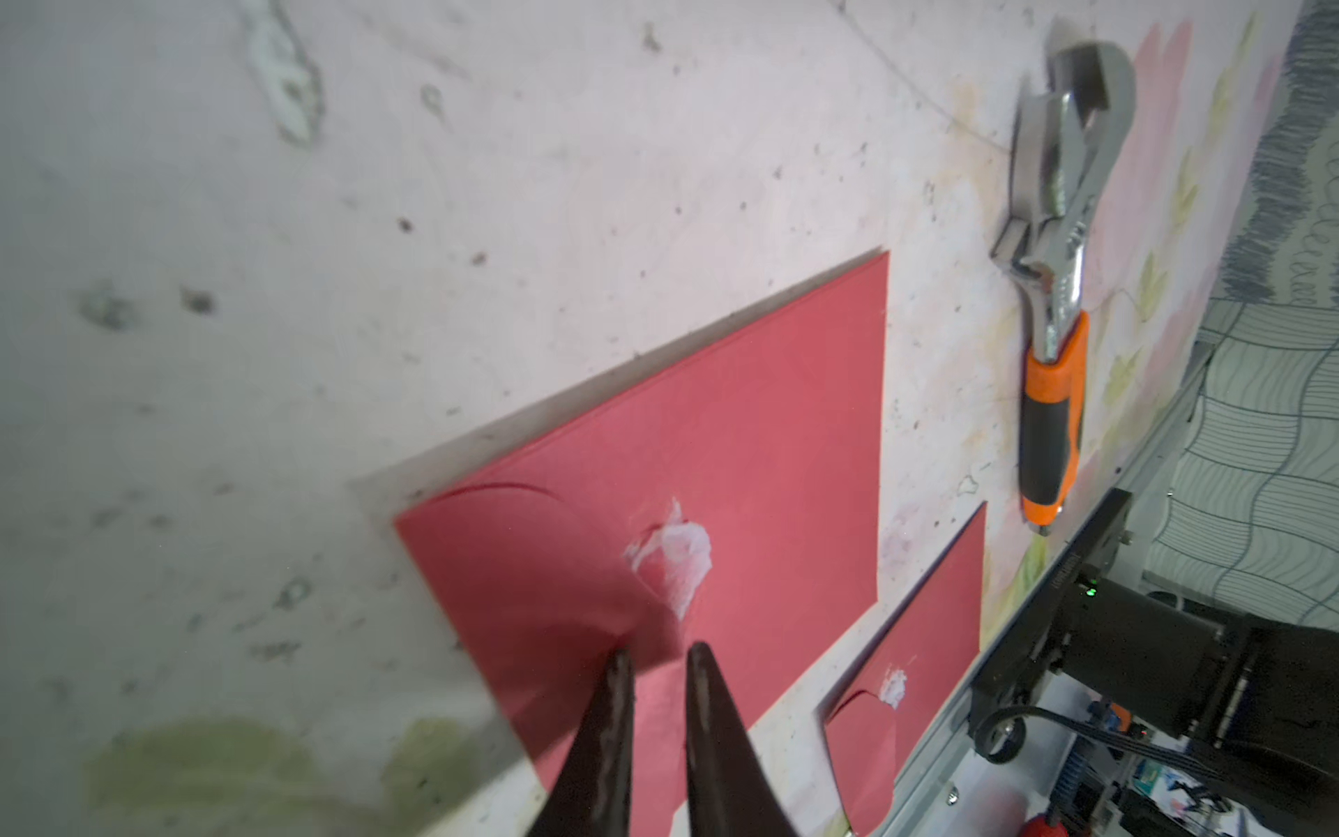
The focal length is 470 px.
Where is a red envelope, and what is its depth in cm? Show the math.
Location: (927, 649)
Opposite edges: (841, 797), (984, 536)
Apparent span = √((984 - 841)² + (797 - 536)²) = 298 px
Real span ≈ 11.7 cm
Depth = focal length × real span / apparent span = 470 × 11.7 / 298 = 18.5 cm
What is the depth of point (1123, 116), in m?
0.133
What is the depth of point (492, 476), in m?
0.069
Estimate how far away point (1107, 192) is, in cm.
17.9
